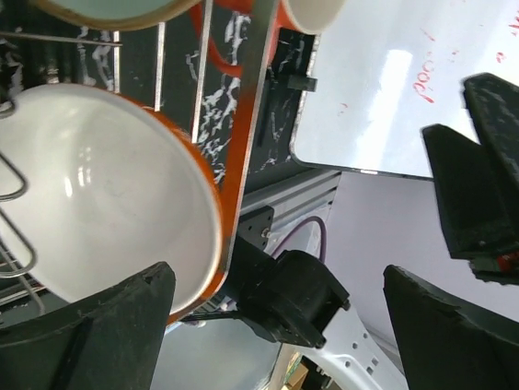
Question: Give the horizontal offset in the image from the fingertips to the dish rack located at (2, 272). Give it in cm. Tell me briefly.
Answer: Best guess: 16 cm to the left.

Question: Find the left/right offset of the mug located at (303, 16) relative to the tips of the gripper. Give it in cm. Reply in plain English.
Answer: 1 cm to the right to line up with the mug located at (303, 16).

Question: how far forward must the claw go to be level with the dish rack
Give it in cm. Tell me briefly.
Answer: Approximately 3 cm.

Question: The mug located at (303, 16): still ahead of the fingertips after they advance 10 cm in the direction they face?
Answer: yes

